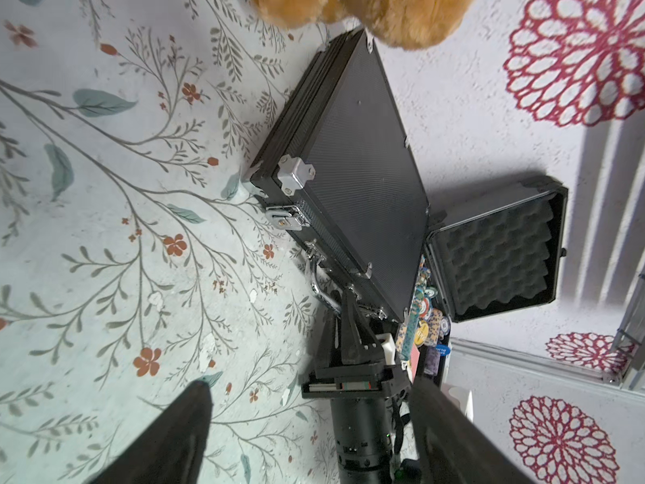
Looking through the camera, point (x=508, y=71) is about 36.8 cm away.
Point (x=356, y=325) appears at a camera distance of 29.7 cm.
The nearer to the camera, of point (x=191, y=396) and point (x=533, y=34), is point (x=191, y=396).
